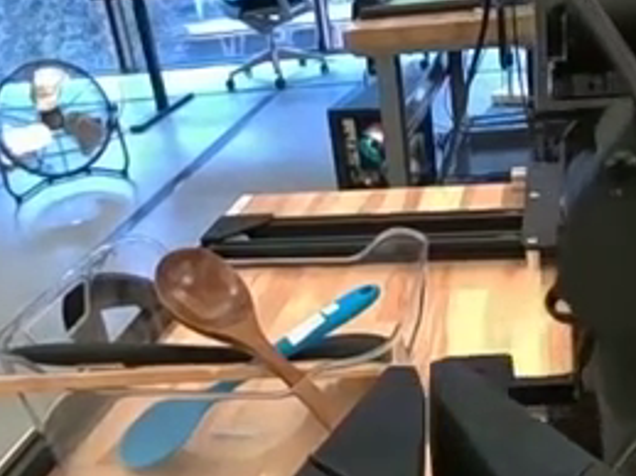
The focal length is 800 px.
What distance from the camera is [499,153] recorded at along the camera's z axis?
2967 millimetres

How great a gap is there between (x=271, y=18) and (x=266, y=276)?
13.425 feet

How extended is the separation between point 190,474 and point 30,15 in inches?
200.43

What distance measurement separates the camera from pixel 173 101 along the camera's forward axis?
5070 mm

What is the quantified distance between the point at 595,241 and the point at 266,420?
0.345m

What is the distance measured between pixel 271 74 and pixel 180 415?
4699mm

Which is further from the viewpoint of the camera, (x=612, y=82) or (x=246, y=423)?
(x=246, y=423)

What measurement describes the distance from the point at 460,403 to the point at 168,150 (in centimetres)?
424.4

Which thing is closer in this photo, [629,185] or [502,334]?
[629,185]

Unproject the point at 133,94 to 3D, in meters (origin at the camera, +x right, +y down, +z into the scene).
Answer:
(-1.146, -0.896, 5.069)

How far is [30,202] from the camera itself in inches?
150.56

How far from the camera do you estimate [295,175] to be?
354.4cm

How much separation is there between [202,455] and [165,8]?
4.797m

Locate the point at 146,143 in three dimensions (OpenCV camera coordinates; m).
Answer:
(-0.930, -0.512, 4.402)

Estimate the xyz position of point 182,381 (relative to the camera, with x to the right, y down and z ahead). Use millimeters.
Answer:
(-80, 86, 478)

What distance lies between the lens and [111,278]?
2.226 ft

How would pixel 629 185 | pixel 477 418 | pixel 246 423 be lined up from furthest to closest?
1. pixel 246 423
2. pixel 629 185
3. pixel 477 418

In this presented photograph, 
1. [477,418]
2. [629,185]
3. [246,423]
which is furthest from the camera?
[246,423]

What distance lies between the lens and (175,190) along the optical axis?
143.09 inches

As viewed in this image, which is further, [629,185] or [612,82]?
[612,82]

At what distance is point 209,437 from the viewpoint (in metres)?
0.536

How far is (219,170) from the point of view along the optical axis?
149.16 inches

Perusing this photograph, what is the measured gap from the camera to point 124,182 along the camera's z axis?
12.692 feet
